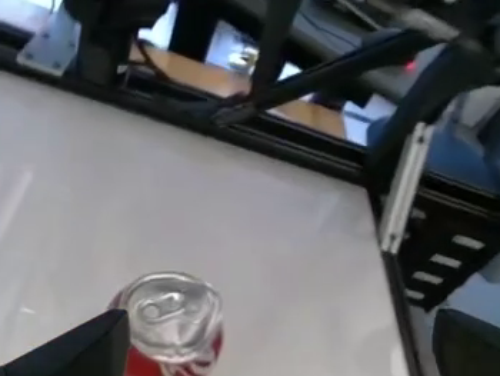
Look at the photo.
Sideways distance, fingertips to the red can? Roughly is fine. Left: 4 centimetres.
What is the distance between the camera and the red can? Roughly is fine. 23 centimetres.
